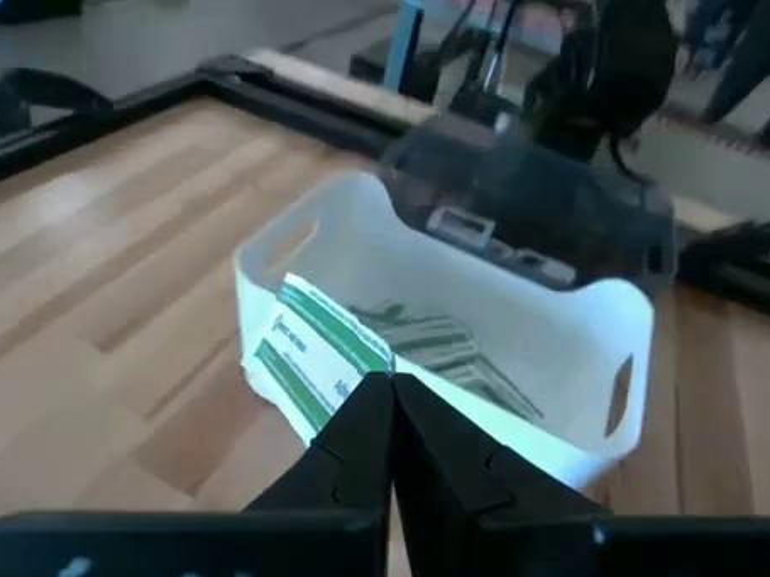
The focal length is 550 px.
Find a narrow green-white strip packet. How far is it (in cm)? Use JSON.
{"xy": [312, 361], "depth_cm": 25.1}
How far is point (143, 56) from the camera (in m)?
2.74
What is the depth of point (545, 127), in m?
0.45
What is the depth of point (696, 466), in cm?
32.2
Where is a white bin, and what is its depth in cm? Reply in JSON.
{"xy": [559, 339], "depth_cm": 33.4}
